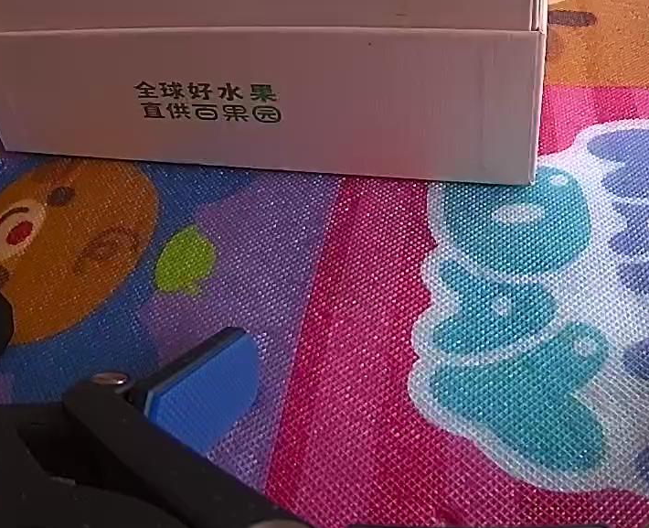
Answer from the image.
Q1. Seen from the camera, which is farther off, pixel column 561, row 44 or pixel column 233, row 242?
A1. Pixel column 561, row 44

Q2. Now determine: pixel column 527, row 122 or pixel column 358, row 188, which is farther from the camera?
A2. Pixel column 358, row 188

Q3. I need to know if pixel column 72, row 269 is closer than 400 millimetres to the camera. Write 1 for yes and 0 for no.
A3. 1

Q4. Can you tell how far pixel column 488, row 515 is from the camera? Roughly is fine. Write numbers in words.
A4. One hundred twenty-eight millimetres

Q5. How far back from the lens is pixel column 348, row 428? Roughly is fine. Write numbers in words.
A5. One hundred forty-eight millimetres

